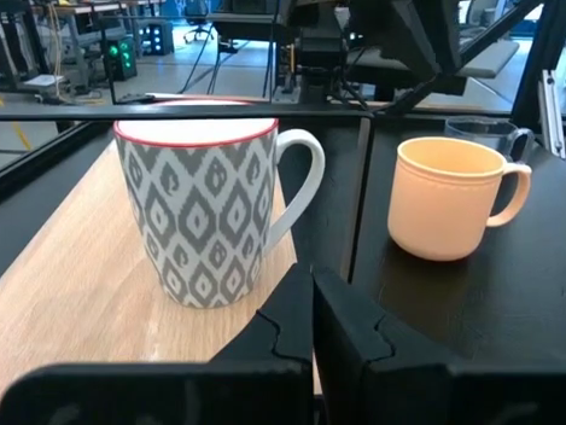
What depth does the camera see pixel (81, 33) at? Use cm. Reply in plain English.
Pixel (81, 33) lies at roughly 464.8 centimeters from the camera.
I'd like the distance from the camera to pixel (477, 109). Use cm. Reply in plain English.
The camera sees pixel (477, 109) at a depth of 75.5 centimeters.
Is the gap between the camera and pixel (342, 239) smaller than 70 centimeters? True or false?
true
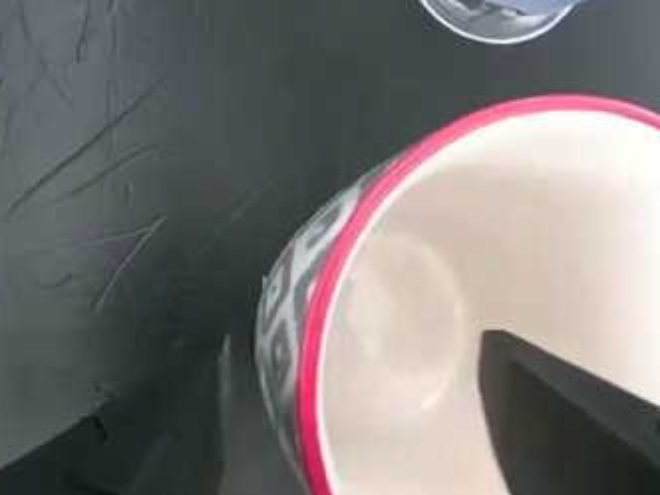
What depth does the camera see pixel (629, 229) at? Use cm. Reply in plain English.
Pixel (629, 229) lies at roughly 11.7 centimeters from the camera.
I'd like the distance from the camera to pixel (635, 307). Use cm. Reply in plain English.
The camera sees pixel (635, 307) at a depth of 12.1 centimeters.
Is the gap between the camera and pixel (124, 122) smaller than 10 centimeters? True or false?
false
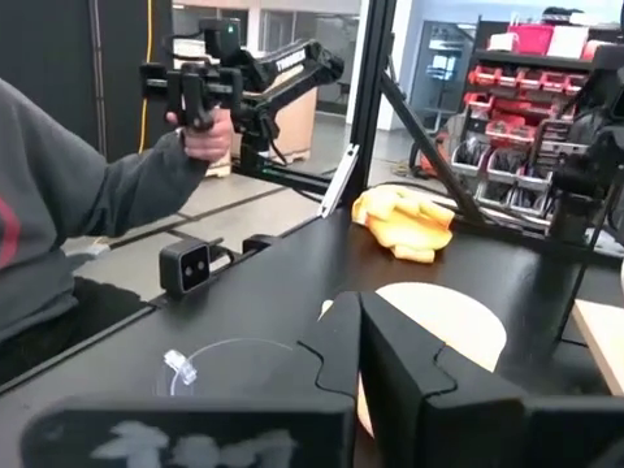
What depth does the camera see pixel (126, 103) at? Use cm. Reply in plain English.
Pixel (126, 103) lies at roughly 253.3 centimeters from the camera.
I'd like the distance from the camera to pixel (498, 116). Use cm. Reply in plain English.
The camera sees pixel (498, 116) at a depth of 223.2 centimeters.
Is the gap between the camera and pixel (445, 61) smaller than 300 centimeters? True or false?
false
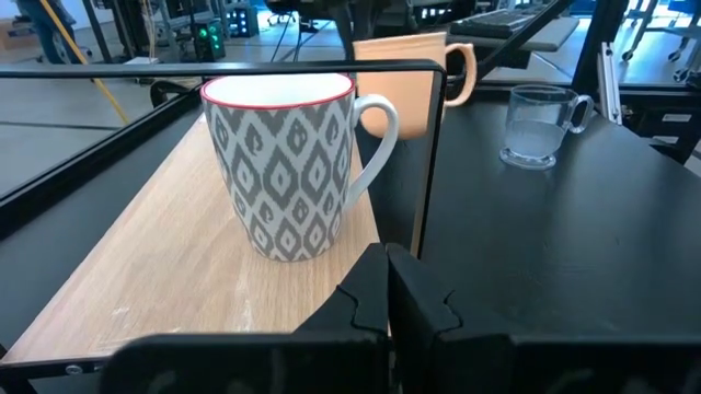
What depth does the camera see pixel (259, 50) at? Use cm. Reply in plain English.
Pixel (259, 50) lies at roughly 478.3 centimeters from the camera.
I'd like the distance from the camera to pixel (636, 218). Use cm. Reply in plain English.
The camera sees pixel (636, 218) at a depth of 35.0 centimeters.
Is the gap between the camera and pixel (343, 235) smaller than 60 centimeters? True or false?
true
